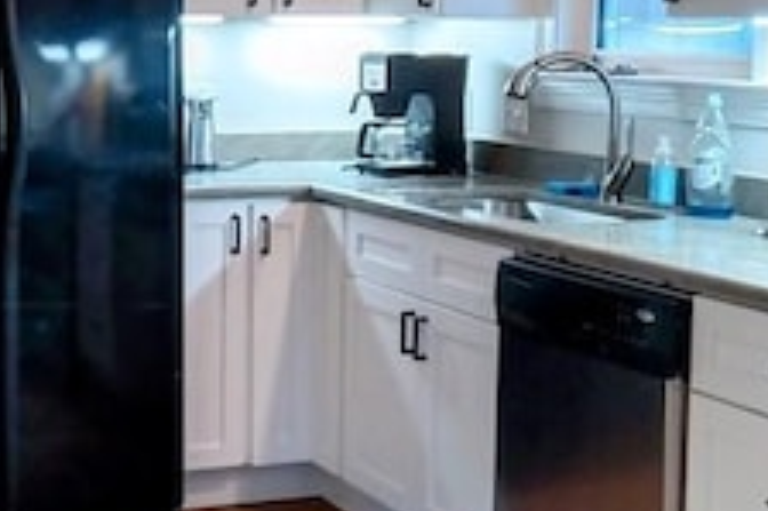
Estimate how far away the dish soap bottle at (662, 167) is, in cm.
378.9
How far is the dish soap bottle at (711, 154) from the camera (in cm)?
364.3
